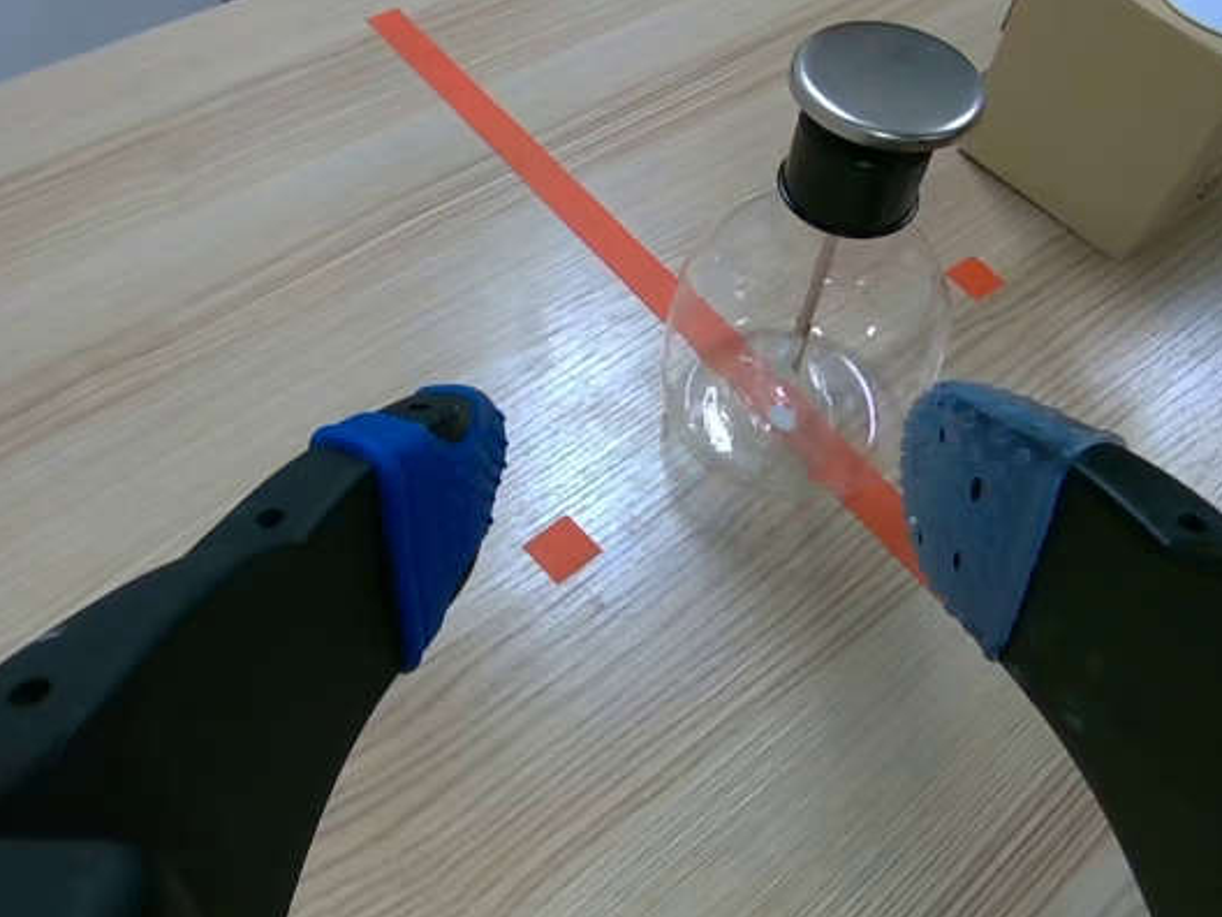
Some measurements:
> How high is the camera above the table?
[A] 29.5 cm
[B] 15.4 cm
A
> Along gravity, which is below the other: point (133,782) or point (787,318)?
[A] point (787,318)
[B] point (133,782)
A
